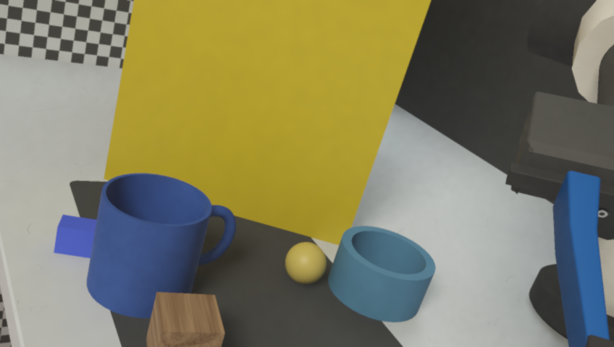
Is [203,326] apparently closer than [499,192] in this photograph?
Yes

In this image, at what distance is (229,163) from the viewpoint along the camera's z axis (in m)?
0.657

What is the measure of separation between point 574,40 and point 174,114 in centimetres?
40.1

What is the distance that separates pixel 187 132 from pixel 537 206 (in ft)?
2.040

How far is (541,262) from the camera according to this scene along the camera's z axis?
798 millimetres

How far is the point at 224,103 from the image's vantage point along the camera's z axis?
24.91 inches

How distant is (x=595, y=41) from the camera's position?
13.58 inches

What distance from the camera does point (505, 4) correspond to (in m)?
1.125

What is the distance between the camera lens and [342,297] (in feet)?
1.906

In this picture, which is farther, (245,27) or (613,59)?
(245,27)

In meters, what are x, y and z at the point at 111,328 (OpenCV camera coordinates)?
(-0.147, 0.117, 0.463)

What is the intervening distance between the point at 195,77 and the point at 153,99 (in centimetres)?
5.1

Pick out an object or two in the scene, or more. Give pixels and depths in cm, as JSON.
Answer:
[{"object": "ball", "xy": [305, 262], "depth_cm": 57.0}, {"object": "cube", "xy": [184, 321], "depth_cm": 42.5}, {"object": "mug", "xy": [150, 247], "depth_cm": 45.7}]

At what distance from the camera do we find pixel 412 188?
0.915 meters

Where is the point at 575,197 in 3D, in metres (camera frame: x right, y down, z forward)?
(0.114, 0.010, 0.259)

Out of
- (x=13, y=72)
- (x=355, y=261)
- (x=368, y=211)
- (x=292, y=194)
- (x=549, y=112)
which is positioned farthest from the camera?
(x=13, y=72)

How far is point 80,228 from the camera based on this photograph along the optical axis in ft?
1.718

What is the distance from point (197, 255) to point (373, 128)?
239 millimetres
